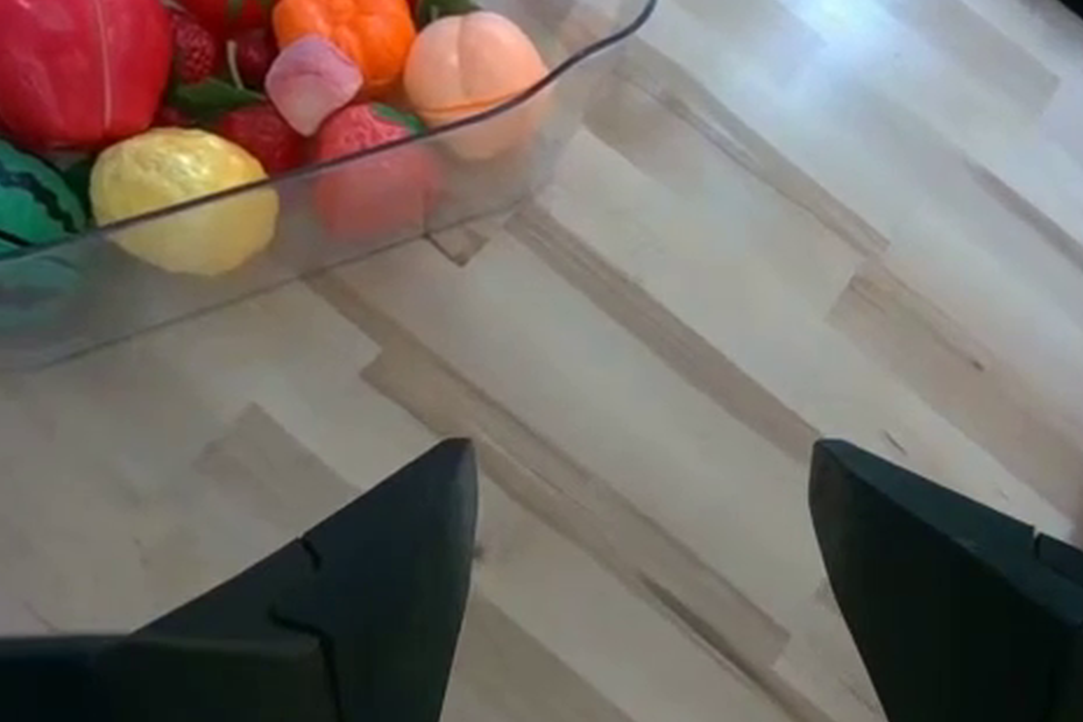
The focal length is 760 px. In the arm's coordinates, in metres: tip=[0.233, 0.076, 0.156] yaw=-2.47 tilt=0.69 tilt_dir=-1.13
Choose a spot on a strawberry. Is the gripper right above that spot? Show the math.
Strawberry: pixel (194, 43)
Going straight down, the gripper lands at: (534, 540)
Error right in the image ~ -0.131 m
Error up in the image ~ 0.167 m
Image right, in the arm's axes = (cos(yaw), sin(yaw)) = (cos(-2.47), sin(-2.47)) = (-0.783, -0.622)
Image up, in the arm's axes = (-sin(yaw), cos(yaw)) = (0.622, -0.783)
Move = error right * image right + error up * image up = -0.131 * (-0.783, -0.622) + 0.167 * (0.622, -0.783) = (0.206, -0.049) m
Goal = tip + move = (0.233, 0.076) + (0.206, -0.049) = (0.439, 0.027) m
Distance to move = sqrt(0.206**2 + (-0.049)**2) = 0.212 m
Lined up (within 0.02 m)? 0.212 >= 0.02, so no
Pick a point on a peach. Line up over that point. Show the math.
Peach: pixel (473, 64)
Going straight down, the gripper lands at: (534, 540)
Error right in the image ~ -0.032 m
Error up in the image ~ 0.162 m
Image right, in the arm's axes = (cos(yaw), sin(yaw)) = (cos(-2.47), sin(-2.47)) = (-0.783, -0.622)
Image up, in the arm's axes = (-sin(yaw), cos(yaw)) = (0.622, -0.783)
Move = error right * image right + error up * image up = -0.032 * (-0.783, -0.622) + 0.162 * (0.622, -0.783) = (0.126, -0.107) m
Goal = tip + move = (0.233, 0.076) + (0.126, -0.107) = (0.359, -0.031) m
Distance to move = sqrt(0.126**2 + (-0.107)**2) = 0.165 m
Lined up before the move (within 0.02 m)? 0.165 >= 0.02, so no
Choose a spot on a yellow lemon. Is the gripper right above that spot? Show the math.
Yellow lemon: pixel (168, 166)
Going straight down, the gripper lands at: (534, 540)
Error right in the image ~ -0.122 m
Error up in the image ~ 0.105 m
Image right, in the arm's axes = (cos(yaw), sin(yaw)) = (cos(-2.47), sin(-2.47)) = (-0.783, -0.622)
Image up, in the arm's axes = (-sin(yaw), cos(yaw)) = (0.622, -0.783)
Move = error right * image right + error up * image up = -0.122 * (-0.783, -0.622) + 0.105 * (0.622, -0.783) = (0.161, -0.006) m
Goal = tip + move = (0.233, 0.076) + (0.161, -0.006) = (0.394, 0.070) m
Distance to move = sqrt(0.161**2 + (-0.006)**2) = 0.161 m
Lined up (within 0.02 m)? 0.161 >= 0.02, so no
